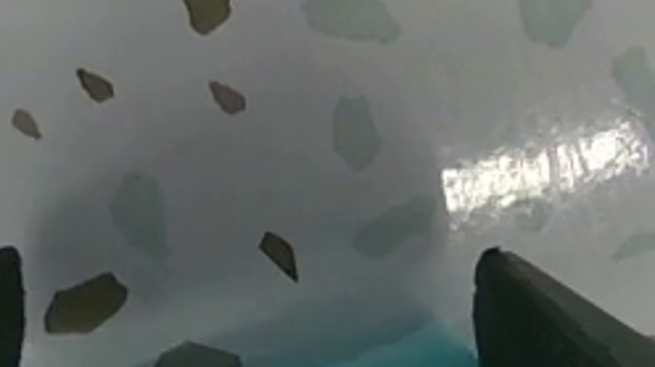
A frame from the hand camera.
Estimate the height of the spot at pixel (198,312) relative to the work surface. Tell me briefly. It's 0.0 cm up.
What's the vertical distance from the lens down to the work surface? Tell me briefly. It's 15.2 cm up.
